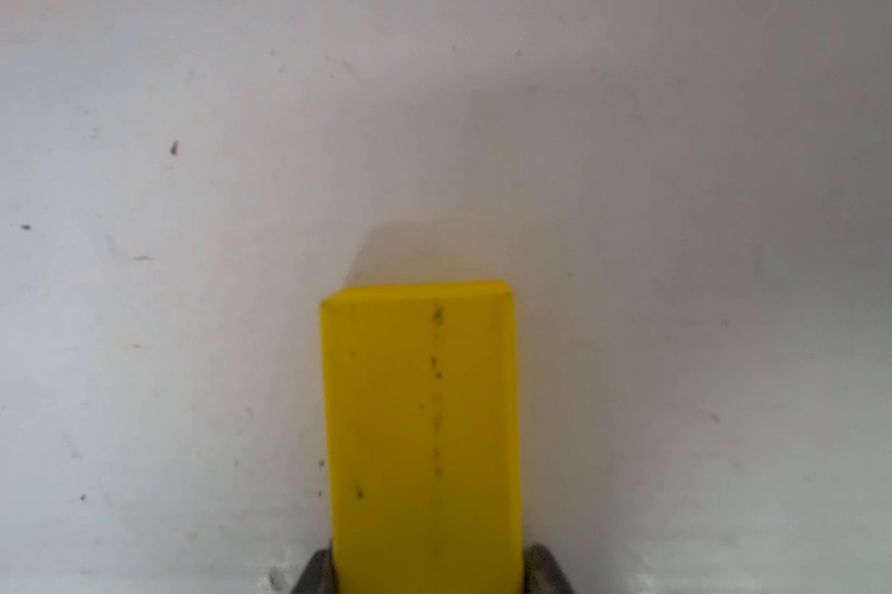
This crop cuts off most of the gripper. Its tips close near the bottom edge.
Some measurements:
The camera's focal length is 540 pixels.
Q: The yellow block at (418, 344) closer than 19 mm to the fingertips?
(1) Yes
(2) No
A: 2
